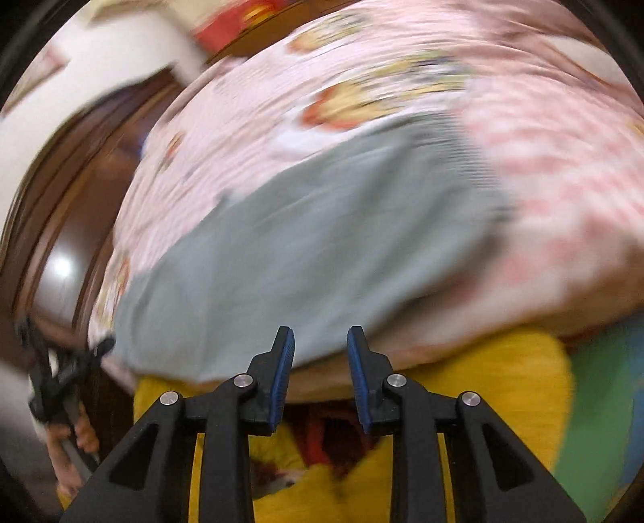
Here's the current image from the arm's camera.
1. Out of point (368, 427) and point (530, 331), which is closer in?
Point (368, 427)
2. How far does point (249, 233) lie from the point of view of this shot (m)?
About 0.223 m
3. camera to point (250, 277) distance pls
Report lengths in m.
About 0.201 m
